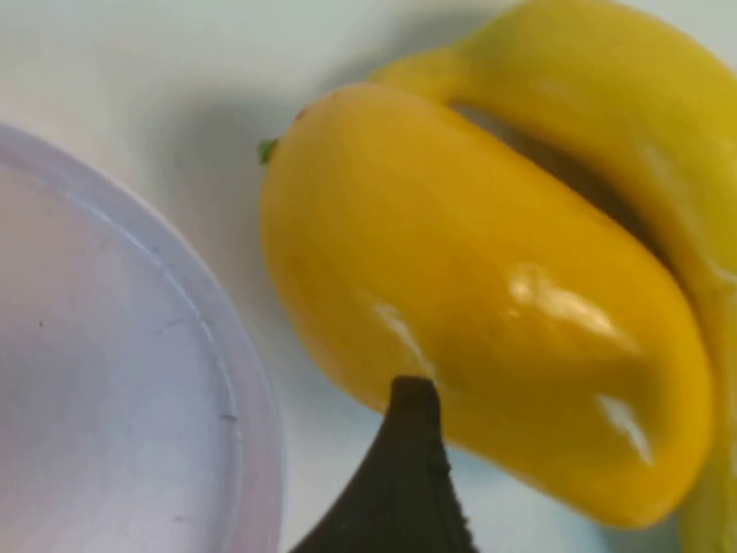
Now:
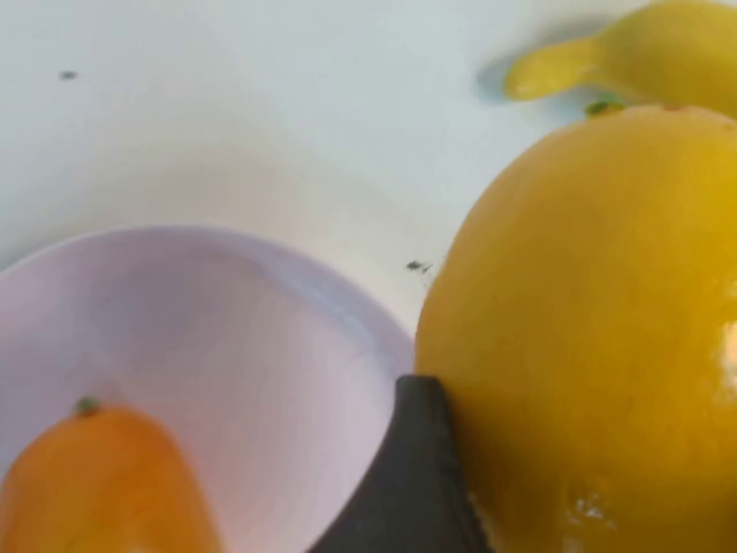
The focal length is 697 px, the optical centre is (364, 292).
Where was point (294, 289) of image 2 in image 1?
[110, 202]
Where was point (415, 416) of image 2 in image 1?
on the gripper
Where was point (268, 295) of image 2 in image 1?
[75, 205]
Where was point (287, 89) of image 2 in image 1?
out of view
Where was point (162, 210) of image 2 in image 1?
out of view
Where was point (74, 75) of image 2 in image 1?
out of view
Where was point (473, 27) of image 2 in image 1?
out of view
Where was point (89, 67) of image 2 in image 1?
out of view
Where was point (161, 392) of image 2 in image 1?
out of view
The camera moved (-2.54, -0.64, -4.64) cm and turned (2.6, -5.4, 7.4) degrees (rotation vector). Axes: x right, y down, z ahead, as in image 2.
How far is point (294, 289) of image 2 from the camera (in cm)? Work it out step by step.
In image 1: (110, 202)
Lens distortion: small
With the camera's turn undone = (110, 202) rotated by (-2.6, 5.4, -7.4) degrees = (176, 264)
Shift in x = 176 - 294 = -118 px
Pixels from centre = 176 - 364 = -188 px
Depth = (focal length × move right - pixels from centre × move ahead) / shift = (697 × (-2.54) - (-188) × (-4.64)) / (-118) = (-1770.38 - 872.32) / (-118) = -2642.7 / (-118) = 22.4 cm
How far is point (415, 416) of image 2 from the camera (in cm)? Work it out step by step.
In image 1: it moves with the camera, so can't triangulate
Depth by eye ≈ 9.8 cm
